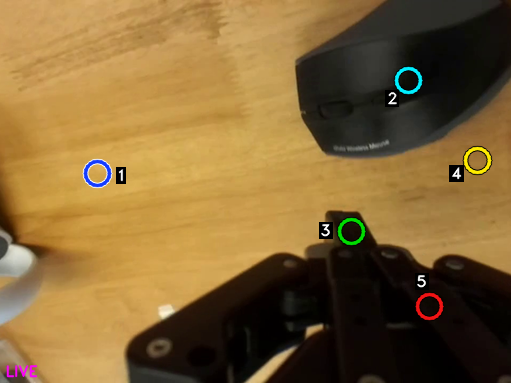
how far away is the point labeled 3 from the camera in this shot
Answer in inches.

The point labeled 3 sits about 5.7 inches away.

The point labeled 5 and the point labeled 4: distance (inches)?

About 5.9 inches, straight-line.

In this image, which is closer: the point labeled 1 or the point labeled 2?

Pretty sure it's the point labeled 2.

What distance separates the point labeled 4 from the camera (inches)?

The camera is 8.3 inches from the point labeled 4.

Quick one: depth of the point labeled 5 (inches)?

Looks like 3.6 inches.

